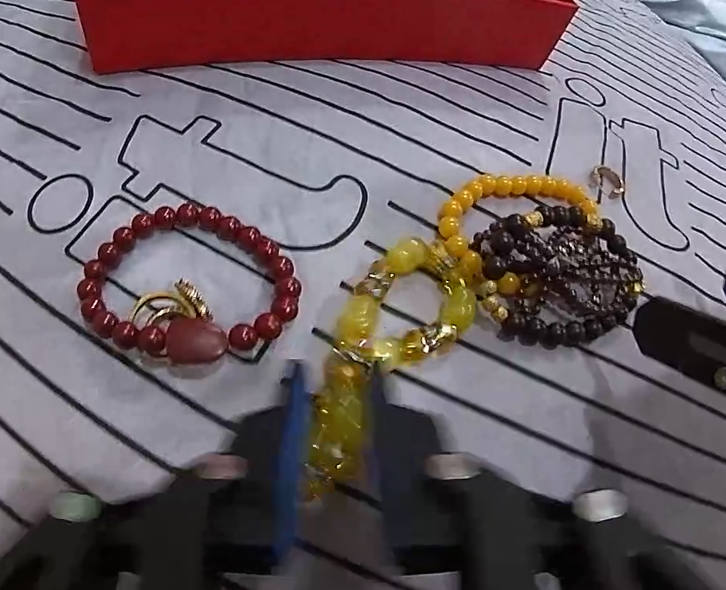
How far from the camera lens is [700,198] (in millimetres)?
213

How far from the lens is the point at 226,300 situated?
141 mm

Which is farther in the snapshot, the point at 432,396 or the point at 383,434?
the point at 432,396

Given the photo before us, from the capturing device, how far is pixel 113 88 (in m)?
0.18

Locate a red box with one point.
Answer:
(320, 22)

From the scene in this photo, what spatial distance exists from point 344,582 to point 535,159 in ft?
0.58

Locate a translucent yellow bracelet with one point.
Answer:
[414, 302]

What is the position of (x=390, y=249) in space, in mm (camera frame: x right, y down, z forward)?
(9, -15, 160)

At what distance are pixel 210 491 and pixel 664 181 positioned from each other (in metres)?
0.24

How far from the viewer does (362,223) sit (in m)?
0.16

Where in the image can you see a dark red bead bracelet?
[186, 277]

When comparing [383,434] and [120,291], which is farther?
[120,291]

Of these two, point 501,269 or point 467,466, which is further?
point 501,269

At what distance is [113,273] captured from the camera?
13.7cm

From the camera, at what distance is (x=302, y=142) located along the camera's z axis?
0.585ft

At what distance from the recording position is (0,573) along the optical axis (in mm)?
48

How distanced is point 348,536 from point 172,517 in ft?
0.20

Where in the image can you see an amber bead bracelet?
(518, 190)

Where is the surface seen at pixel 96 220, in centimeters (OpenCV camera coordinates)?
(-8.9, -2.4, 14.5)

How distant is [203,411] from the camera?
0.406 feet

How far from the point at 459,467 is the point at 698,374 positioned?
78 millimetres
